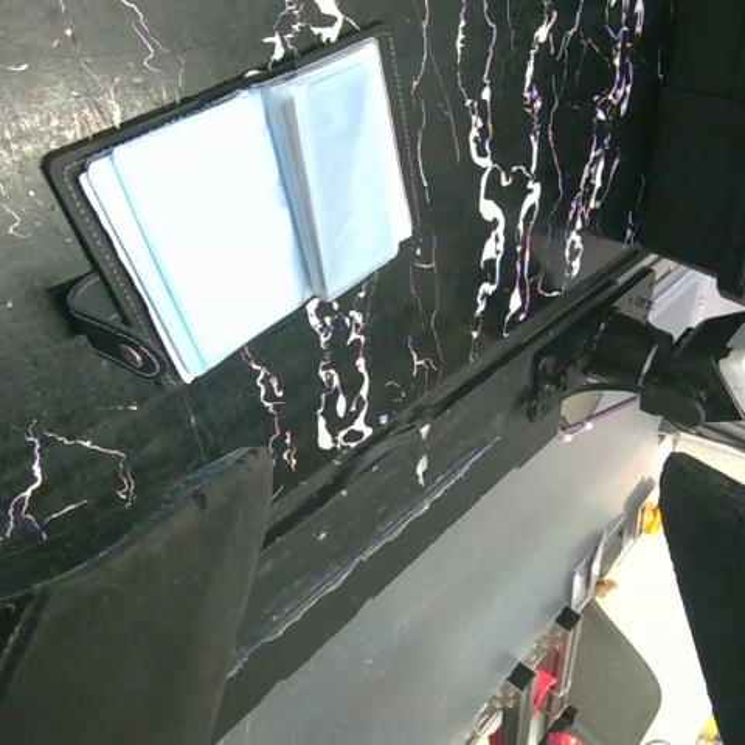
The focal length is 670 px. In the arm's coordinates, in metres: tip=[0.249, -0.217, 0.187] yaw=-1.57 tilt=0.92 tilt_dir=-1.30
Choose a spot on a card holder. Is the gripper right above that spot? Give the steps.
Card holder: pixel (239, 202)
Going straight down, the gripper lands at: (89, 246)
Error right in the image ≈ 0.058 m
Error up in the image ≈ -0.002 m
Image right, in the arm's axes = (cos(yaw), sin(yaw)) = (cos(-1.57), sin(-1.57)) = (0.001, -1.000)
Image up, in the arm's axes = (-sin(yaw), cos(yaw)) = (1.000, 0.001)
Move = error right × image right + error up × image up = 0.058 × (0.001, -1.000) + (-0.002) × (1.000, 0.001) = (-0.002, -0.058) m
Target = tip + move = (0.249, -0.217) + (-0.002, -0.058) = (0.247, -0.275) m
Length of the move = √((-0.002)² + (-0.058)²) = 0.058 m
Lined up (within 0.02 m)? 0.058 ≥ 0.02, so no
